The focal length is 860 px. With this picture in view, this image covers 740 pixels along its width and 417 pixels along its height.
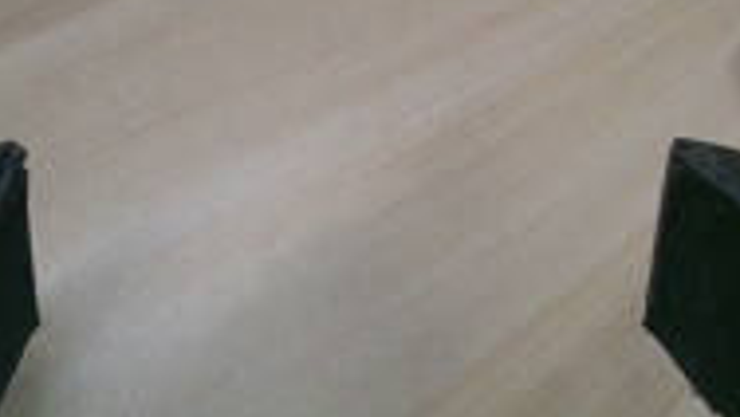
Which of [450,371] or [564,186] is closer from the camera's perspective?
[450,371]

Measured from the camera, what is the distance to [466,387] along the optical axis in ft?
0.417

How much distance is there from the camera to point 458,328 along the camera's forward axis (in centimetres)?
13.1

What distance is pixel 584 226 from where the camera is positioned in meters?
0.145

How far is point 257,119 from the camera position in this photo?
0.138 m

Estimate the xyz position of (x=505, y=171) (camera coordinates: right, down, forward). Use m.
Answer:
(0.022, -0.006, 0.146)

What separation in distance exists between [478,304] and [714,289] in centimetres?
4.8

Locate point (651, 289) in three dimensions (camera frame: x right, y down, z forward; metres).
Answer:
(0.031, 0.009, 0.101)

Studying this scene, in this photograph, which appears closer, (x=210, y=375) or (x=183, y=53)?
(x=210, y=375)

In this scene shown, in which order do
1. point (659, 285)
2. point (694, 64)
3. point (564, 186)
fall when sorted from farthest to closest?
point (694, 64), point (564, 186), point (659, 285)

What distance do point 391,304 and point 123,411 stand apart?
0.041 metres

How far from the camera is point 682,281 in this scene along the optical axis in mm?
95

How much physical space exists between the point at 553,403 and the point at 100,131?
78 millimetres

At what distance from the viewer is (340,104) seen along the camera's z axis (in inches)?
5.64

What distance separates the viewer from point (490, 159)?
14.6 centimetres

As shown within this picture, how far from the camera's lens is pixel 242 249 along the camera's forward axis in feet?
0.416

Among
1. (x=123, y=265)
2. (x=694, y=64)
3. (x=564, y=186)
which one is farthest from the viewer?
(x=694, y=64)

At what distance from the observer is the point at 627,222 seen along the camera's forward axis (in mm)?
148

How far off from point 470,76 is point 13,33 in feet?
0.258

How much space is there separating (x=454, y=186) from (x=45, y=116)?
6.6cm

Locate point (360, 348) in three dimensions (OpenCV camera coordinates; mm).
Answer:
(-2, 20, 125)

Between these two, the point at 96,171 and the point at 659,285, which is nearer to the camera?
the point at 659,285

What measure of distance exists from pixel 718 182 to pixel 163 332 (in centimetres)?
7.2
